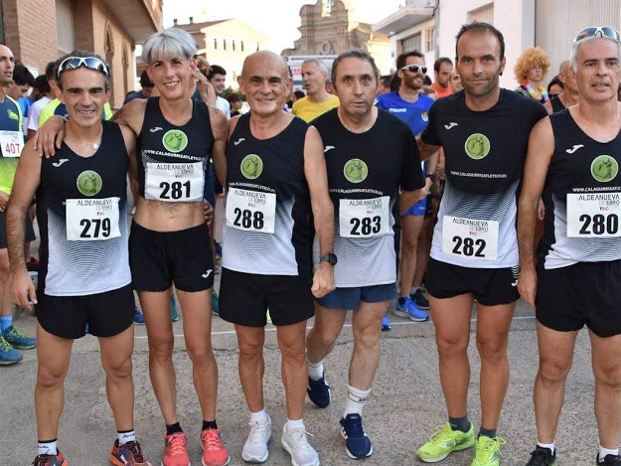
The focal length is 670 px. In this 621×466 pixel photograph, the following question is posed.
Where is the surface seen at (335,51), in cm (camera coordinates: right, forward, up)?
(250, 6781, 1826)

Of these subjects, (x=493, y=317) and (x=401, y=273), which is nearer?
(x=493, y=317)

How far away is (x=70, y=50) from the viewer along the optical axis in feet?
50.4

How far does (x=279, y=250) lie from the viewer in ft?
10.8

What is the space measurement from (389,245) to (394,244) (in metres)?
0.12

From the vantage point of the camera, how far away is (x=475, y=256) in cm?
325

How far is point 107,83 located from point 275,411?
7.01 feet

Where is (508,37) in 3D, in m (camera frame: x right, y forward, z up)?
(5.19, 17.64, 5.13)

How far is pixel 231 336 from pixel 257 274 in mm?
2345

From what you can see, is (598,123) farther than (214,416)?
No

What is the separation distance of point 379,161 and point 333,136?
27cm

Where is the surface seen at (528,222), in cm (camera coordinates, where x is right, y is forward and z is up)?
(101, 311, 5)

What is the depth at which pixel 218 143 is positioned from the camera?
136 inches

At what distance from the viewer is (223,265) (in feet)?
11.3

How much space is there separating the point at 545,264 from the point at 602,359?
19.7 inches

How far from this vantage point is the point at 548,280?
122 inches

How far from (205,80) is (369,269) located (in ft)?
7.69

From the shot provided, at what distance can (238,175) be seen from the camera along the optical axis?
130 inches

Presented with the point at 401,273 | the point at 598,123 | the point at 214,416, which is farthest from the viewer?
the point at 401,273

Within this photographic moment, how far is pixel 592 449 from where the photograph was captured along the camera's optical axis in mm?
3548

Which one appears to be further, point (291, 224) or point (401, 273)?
point (401, 273)

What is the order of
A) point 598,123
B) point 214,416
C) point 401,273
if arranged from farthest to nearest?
point 401,273, point 214,416, point 598,123

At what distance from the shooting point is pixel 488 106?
321 centimetres
